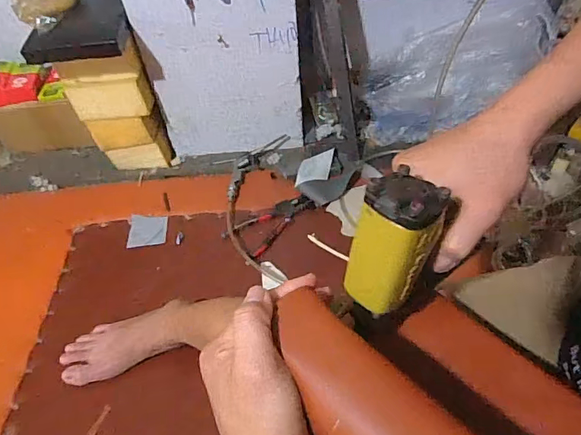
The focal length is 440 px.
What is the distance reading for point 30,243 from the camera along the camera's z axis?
971 millimetres

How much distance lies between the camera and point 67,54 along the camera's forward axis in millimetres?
816

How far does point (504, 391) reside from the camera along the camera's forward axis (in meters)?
0.322

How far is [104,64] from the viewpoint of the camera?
0.888 meters

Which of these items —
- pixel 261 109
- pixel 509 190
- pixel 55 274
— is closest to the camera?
pixel 509 190

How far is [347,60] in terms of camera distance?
1.103 metres

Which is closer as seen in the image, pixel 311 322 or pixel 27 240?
pixel 311 322

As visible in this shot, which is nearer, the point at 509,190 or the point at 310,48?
the point at 509,190

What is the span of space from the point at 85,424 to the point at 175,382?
0.460 feet

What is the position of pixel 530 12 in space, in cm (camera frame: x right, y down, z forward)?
(54.5, -46.6, 96.6)

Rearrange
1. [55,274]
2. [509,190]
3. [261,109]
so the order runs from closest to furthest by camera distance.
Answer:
[509,190] → [55,274] → [261,109]

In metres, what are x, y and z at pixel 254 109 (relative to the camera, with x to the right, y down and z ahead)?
(-0.081, -0.250, 1.030)

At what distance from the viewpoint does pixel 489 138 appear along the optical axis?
302 millimetres

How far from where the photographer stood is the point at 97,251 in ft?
3.100

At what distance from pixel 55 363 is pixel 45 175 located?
0.503 meters

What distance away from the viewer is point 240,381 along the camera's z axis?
271 mm

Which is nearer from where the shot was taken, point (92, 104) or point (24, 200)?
point (92, 104)

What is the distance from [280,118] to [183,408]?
0.643 m

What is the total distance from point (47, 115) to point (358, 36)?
75.7cm

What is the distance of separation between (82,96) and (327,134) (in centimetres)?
54.6

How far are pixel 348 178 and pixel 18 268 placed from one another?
708 millimetres

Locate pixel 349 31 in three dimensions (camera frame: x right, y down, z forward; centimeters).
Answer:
(14.5, -45.4, 106.9)

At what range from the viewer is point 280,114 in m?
1.041
